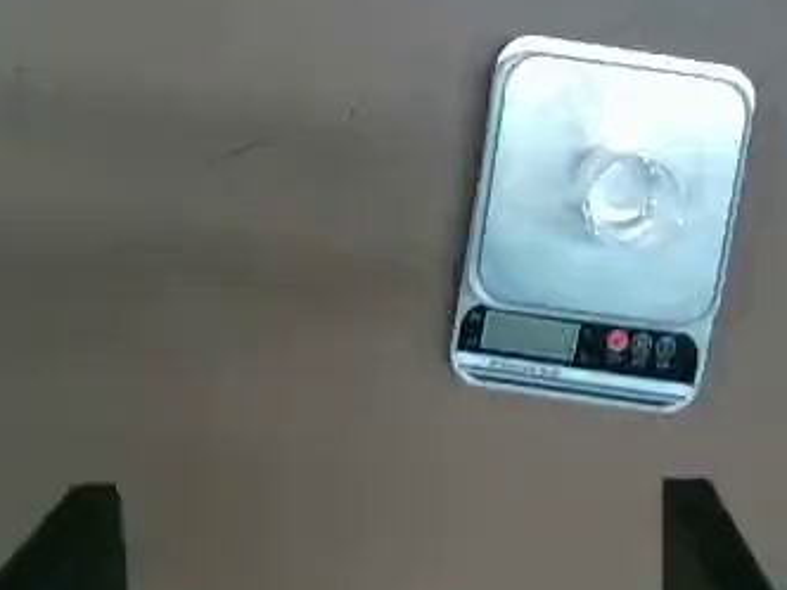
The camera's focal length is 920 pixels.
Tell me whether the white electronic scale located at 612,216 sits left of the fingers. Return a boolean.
false
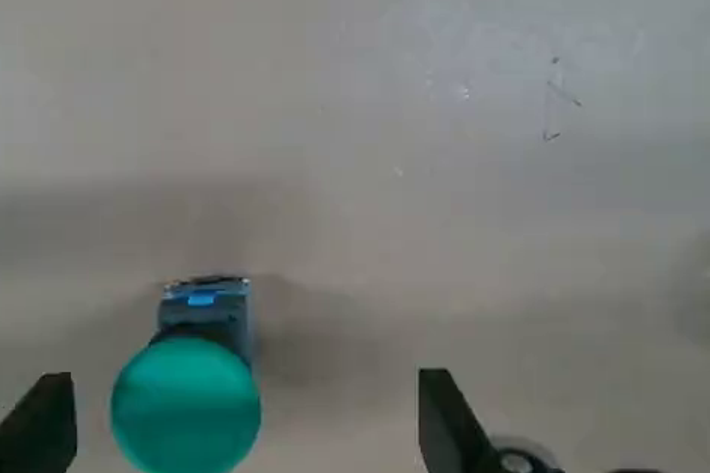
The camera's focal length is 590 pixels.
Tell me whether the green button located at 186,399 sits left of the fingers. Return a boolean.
true
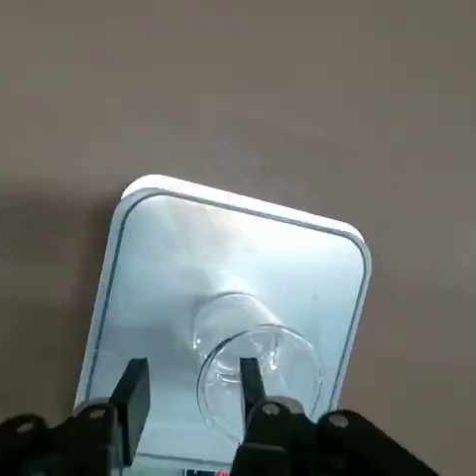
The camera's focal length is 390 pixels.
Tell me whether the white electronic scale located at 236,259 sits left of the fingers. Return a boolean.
false
